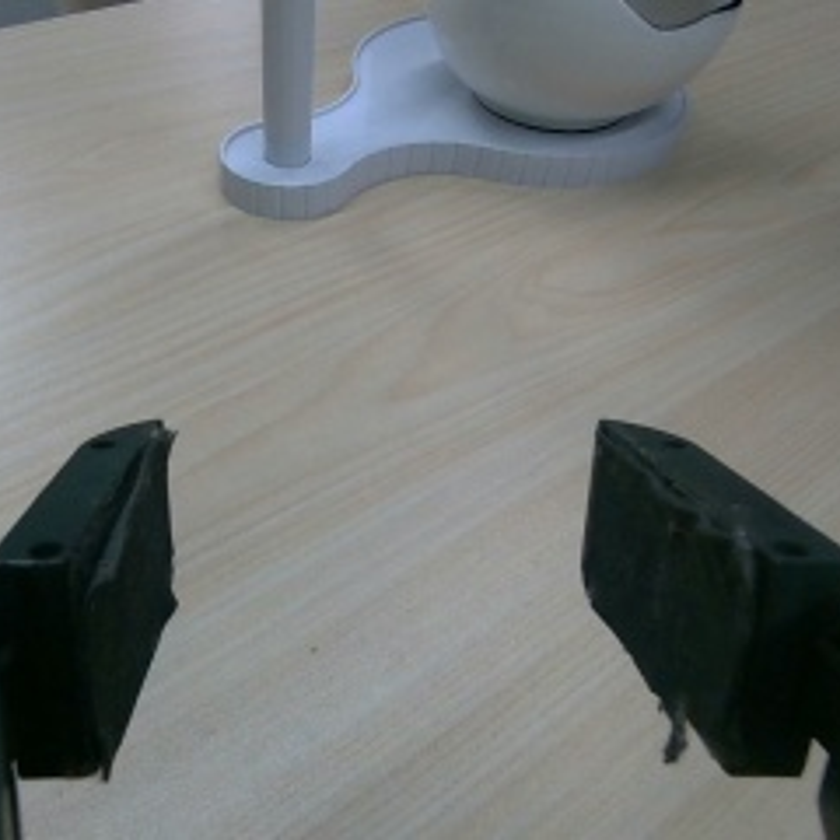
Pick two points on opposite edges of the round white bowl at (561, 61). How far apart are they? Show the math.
Physical size ≈ 10.3 cm
Opposite edges: (449, 64), (701, 64)
Apparent size = 701 - 449 = 252 px
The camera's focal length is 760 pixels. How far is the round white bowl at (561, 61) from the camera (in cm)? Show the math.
Depth = focal length × physical size / apparent size = 760 × 10.3 / 252 = 31.1 cm
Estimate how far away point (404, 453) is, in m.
0.23
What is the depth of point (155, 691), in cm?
18.0
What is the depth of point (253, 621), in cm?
19.3
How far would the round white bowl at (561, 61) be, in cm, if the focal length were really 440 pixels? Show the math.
Depth = focal length × physical size / apparent size = 440 × 10.3 / 252 = 18.0 cm
